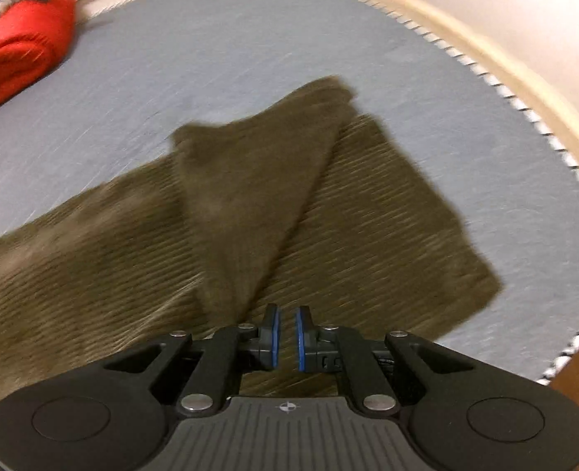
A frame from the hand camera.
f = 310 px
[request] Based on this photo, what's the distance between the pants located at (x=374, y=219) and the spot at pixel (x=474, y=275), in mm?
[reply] It's about 99 mm.
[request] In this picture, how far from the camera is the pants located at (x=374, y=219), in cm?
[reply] About 25.6 cm from the camera.
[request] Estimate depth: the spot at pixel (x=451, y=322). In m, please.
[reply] 0.205 m, roughly.
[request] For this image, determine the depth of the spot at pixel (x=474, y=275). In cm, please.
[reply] 22.5 cm from the camera.
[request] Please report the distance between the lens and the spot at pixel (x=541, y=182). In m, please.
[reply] Depth: 0.277 m.
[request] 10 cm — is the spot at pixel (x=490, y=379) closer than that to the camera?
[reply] yes
